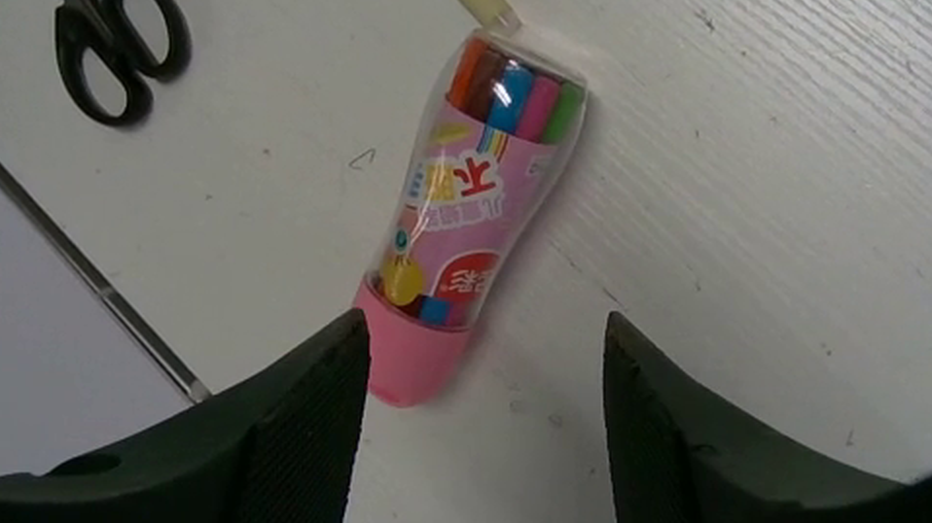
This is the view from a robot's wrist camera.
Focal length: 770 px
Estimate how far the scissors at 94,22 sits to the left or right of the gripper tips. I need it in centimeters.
The off-center distance of the scissors at 94,22 from the gripper centerline is 17.4 centimeters to the left.

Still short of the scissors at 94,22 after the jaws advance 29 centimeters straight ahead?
no

